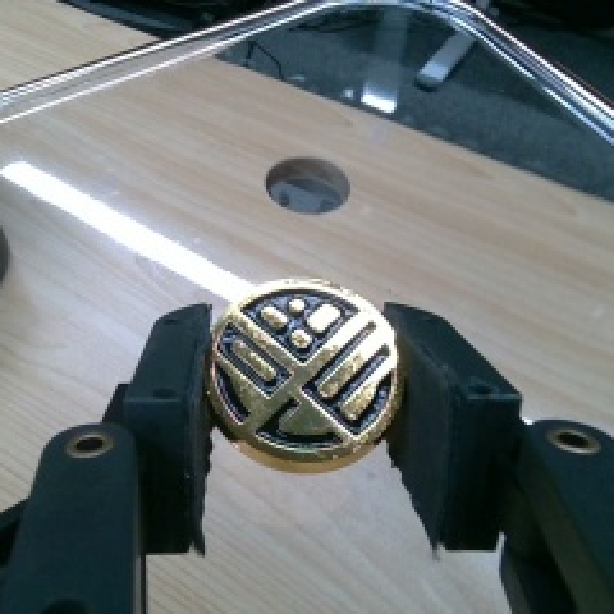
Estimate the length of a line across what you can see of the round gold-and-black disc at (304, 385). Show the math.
Physical size ~ 3.0 cm
Edge pixels: (304, 282), (304, 469)
Apparent size = 469 - 282 = 187 px
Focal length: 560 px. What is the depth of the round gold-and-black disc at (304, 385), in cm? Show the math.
Distance = focal length * physical size / apparent size = 560 * 3.0 / 187 = 9.0 cm
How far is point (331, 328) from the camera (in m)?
0.089
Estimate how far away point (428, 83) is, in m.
1.490
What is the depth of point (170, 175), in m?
0.331
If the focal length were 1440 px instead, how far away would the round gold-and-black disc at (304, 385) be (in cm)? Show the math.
Distance = focal length * physical size / apparent size = 1440 * 3.0 / 187 = 23.1 cm
